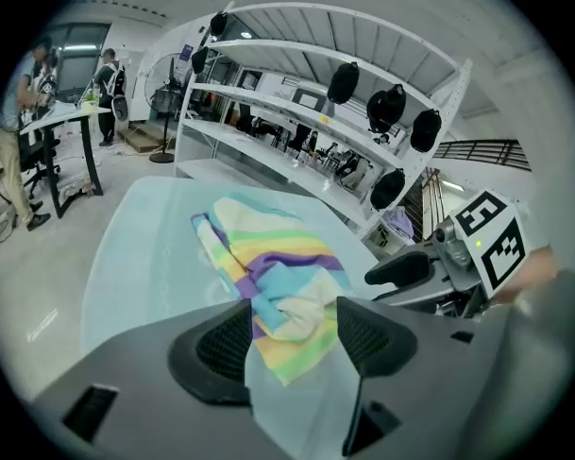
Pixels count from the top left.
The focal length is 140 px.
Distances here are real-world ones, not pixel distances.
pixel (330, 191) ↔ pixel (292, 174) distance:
33 cm
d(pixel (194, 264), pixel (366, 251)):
46 cm
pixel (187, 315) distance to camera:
5 cm
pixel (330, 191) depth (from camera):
103 cm
